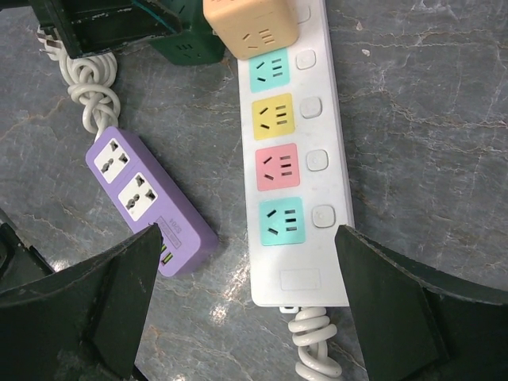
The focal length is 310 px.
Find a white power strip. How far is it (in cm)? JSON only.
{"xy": [297, 182], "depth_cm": 23.1}
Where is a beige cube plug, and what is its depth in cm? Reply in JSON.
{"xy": [255, 28], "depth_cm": 22.4}
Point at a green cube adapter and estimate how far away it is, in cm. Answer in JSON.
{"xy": [194, 47], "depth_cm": 28.7}
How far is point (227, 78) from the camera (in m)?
0.306
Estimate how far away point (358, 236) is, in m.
0.124
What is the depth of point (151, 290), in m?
0.137
